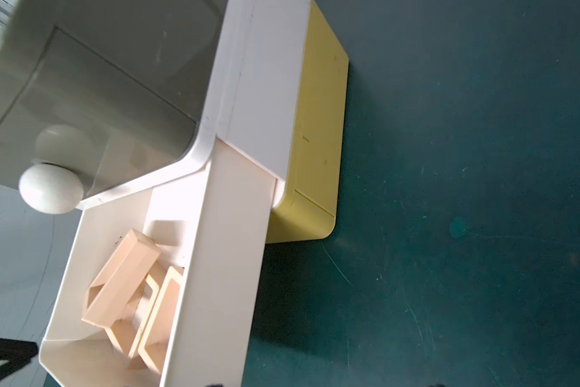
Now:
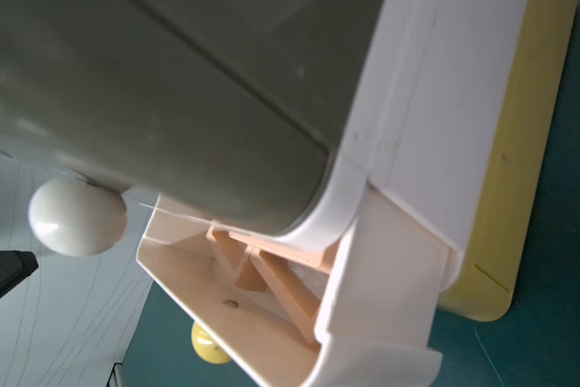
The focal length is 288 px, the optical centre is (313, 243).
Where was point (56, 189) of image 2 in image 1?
[38, 168]
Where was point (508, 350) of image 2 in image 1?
[339, 251]
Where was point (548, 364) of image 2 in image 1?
[356, 250]
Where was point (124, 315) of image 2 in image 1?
[27, 374]
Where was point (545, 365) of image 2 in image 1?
[355, 251]
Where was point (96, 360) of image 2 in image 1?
out of view
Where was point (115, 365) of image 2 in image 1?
out of view
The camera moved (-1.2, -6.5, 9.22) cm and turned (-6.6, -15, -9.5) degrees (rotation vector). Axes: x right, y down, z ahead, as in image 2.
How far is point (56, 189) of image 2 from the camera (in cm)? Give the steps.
In image 1: (38, 168)
Lens distortion: small
Without the rotation = (38, 168) rotated by (6.6, 15, 9.5) degrees = (163, 115)
Disparity in x = 163 − 56 = 107 px
Pixels from centre = 163 − 313 = -150 px
Depth = (focal length × move right − pixels from centre × move ahead) / disparity = (288 × (-1.2) − (-150) × 9.22) / 107 = (-345.6 − (-1383)) / 107 = 1037.4 / 107 = 9.7 cm
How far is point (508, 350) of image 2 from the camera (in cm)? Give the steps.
In image 1: (339, 251)
Lens distortion: small, but non-square pixels can throw off triangulation
Depth by eye ≈ 15.0 cm
